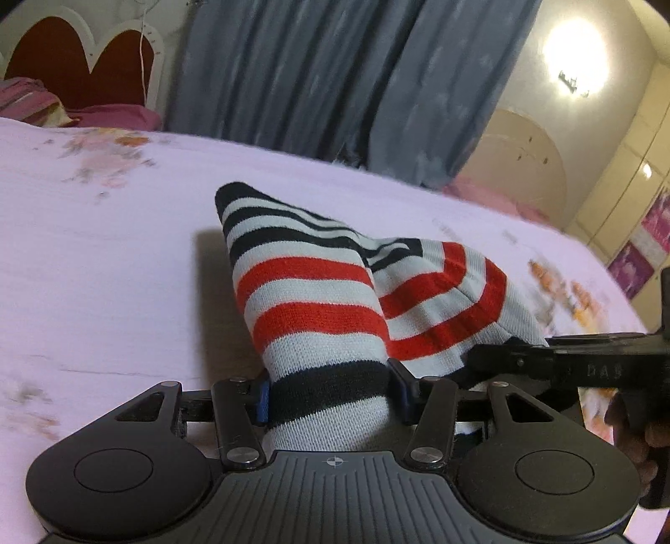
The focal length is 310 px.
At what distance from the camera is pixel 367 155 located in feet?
4.744

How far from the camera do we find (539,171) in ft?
6.021

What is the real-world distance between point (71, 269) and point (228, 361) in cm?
15.3

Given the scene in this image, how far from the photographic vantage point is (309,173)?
0.438 metres

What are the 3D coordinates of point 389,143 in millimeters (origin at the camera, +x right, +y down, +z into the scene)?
(264, -733, 1422)

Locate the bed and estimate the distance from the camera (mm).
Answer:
(105, 260), 202 mm

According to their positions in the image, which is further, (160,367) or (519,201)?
(519,201)

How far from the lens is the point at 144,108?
101.7 cm

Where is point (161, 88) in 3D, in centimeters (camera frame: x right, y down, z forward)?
(-76.9, -88.9, 100.4)

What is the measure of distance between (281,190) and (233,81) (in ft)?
3.685

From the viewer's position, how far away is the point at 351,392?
0.121m

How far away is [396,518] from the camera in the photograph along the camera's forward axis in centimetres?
4.4

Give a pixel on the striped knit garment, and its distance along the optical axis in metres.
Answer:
(310, 301), 0.141 metres

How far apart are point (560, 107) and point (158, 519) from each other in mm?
2524

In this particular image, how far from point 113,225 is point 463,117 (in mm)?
1723

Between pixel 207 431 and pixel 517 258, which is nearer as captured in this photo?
pixel 207 431

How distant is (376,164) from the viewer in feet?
4.849

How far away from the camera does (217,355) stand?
19.2 centimetres

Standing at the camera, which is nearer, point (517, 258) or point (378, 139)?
point (517, 258)
